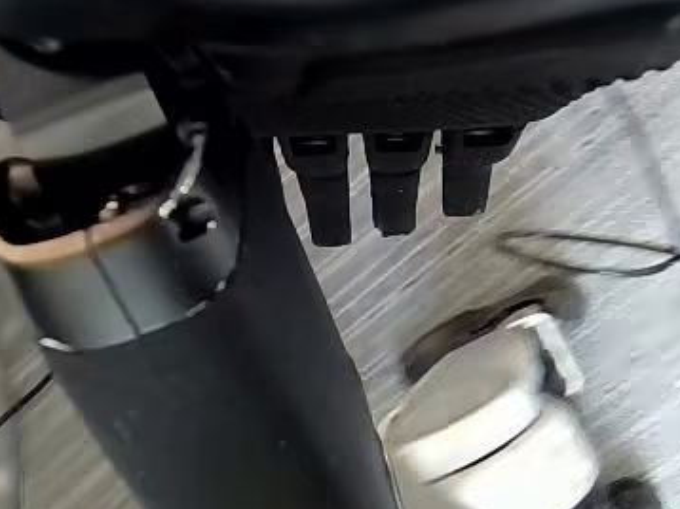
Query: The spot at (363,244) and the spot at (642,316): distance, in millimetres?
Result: 300mm
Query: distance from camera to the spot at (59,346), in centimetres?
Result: 6.3cm
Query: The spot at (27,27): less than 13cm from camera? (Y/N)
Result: Y
